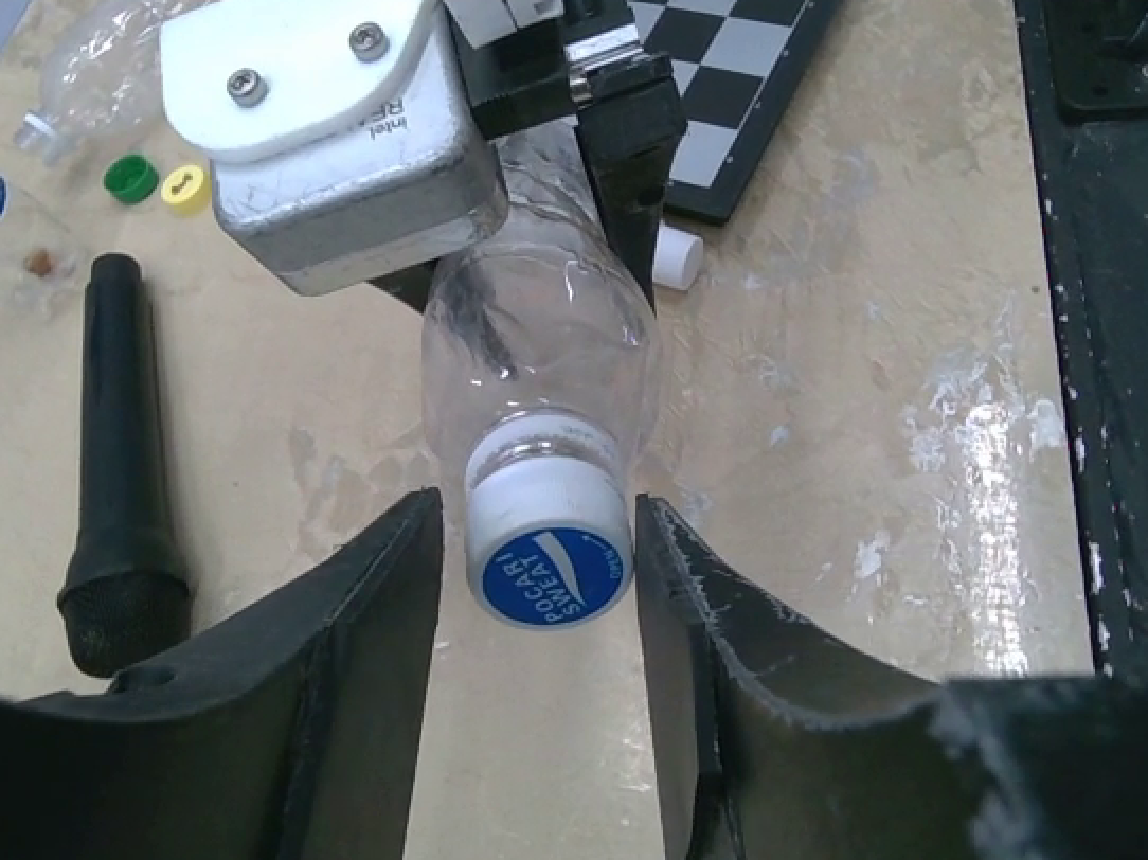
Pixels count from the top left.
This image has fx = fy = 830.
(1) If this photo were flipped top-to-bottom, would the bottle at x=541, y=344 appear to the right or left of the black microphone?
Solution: Right
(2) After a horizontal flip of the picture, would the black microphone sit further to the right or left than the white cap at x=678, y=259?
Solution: Right
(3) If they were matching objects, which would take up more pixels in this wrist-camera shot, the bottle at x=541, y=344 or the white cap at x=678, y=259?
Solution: The bottle
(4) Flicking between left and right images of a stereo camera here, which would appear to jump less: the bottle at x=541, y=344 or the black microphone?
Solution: The black microphone
